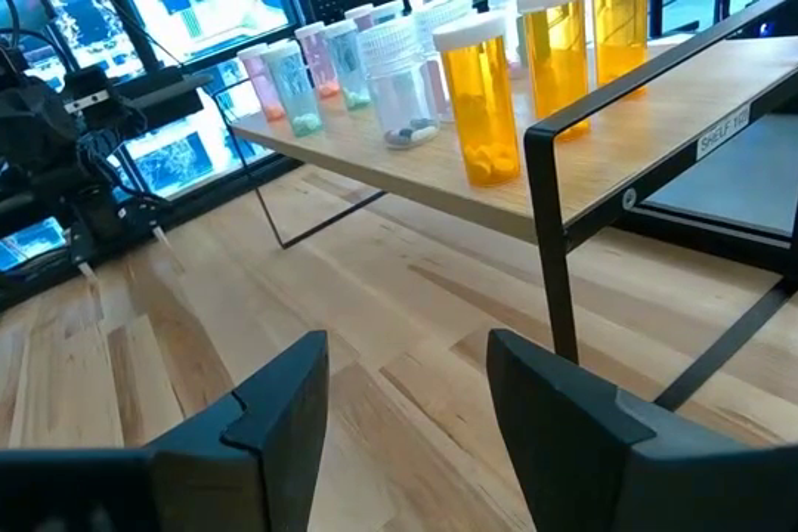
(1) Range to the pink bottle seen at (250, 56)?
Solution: 394mm.
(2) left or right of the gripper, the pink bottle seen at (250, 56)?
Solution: Left.
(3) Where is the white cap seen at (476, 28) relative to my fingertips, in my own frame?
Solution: 28mm right, 76mm up, 98mm forward.
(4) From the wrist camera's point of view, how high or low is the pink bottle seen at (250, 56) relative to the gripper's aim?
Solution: 80mm up.
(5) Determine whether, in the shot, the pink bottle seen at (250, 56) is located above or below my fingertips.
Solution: Above.
